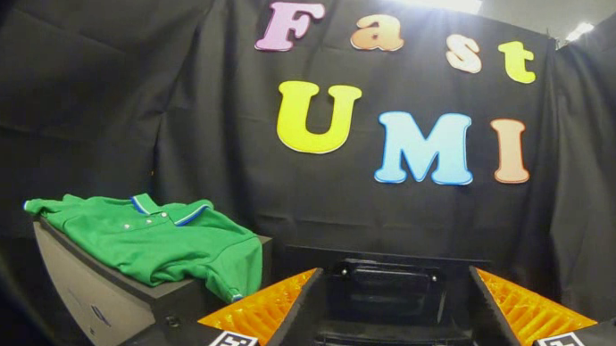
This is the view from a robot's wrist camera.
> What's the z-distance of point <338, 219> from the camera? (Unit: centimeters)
103.6 cm or so.
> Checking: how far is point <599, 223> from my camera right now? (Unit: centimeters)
Estimated at 59.1 cm.
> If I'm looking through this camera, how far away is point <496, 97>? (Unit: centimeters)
Approximately 98.5 cm.
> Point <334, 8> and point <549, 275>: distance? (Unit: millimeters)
Estimated: 1662 mm.
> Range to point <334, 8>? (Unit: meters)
The camera is 1.208 m from point <334, 8>.
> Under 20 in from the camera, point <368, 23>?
no
